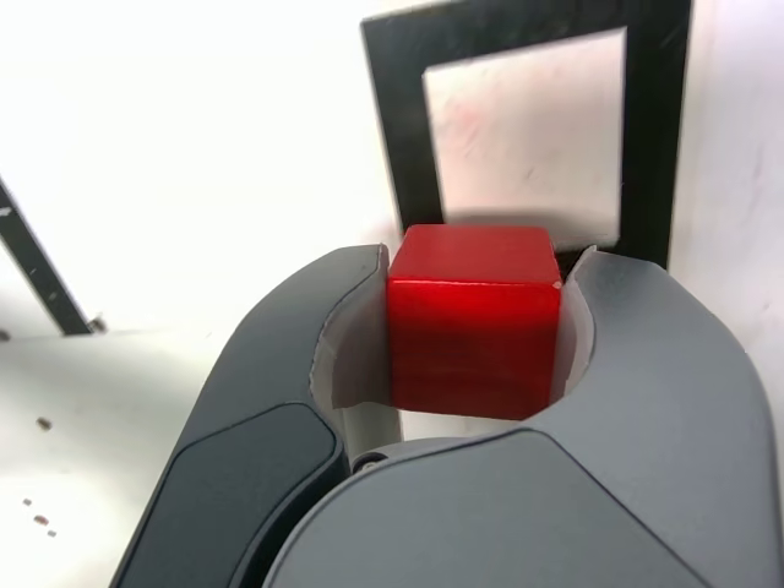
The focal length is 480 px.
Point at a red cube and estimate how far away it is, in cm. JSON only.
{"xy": [472, 290], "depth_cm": 10.8}
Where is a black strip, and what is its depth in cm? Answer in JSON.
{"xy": [17, 235], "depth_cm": 22.0}
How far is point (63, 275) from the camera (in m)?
0.227
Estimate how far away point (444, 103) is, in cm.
16.1
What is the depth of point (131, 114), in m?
0.181
